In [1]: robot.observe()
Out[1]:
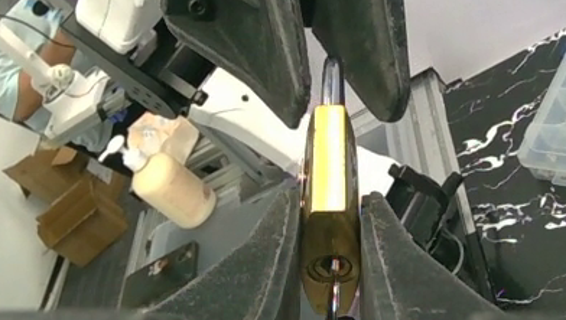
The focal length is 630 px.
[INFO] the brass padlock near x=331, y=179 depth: 12 cm
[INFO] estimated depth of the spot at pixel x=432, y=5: 80 cm
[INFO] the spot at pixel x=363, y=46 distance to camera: 18 cm
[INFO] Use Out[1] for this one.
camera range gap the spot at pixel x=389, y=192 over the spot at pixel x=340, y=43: 38 cm
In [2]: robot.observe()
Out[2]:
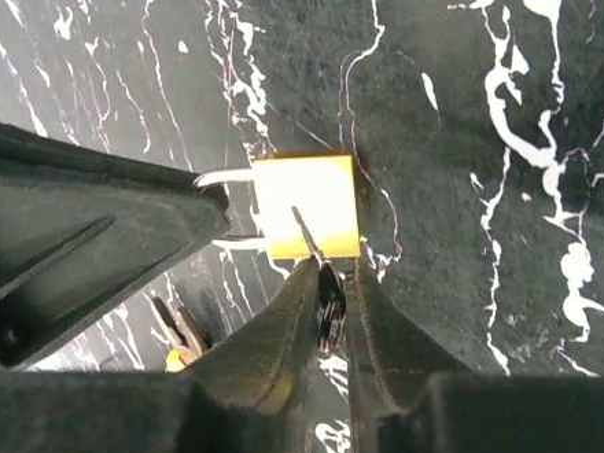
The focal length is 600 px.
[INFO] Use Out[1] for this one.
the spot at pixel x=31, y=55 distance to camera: 143 cm
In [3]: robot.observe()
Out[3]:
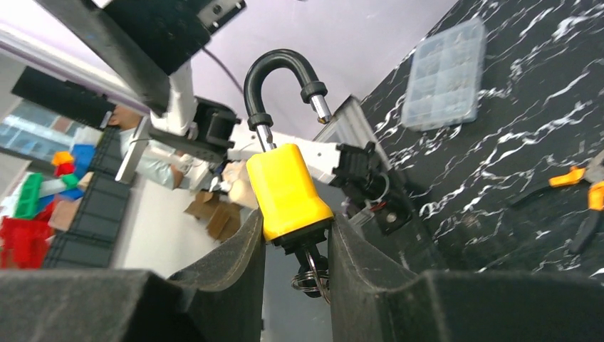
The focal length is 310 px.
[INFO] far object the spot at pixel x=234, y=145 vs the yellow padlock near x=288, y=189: the spot at pixel x=234, y=145
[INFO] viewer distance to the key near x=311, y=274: 12 cm
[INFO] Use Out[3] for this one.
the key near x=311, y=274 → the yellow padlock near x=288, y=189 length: 4 cm
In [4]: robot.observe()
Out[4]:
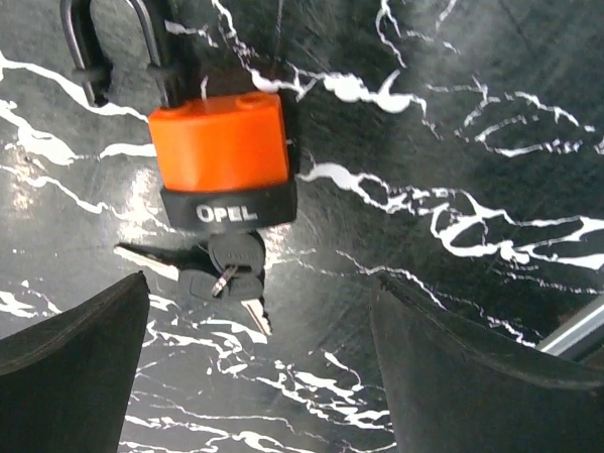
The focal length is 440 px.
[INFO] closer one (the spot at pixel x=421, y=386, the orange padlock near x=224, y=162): the spot at pixel x=421, y=386
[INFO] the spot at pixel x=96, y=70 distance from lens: 13 cm
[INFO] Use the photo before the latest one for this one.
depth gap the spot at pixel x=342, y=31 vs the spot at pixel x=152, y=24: 54 cm
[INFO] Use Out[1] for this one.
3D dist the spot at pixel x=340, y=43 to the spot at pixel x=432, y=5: 65 cm
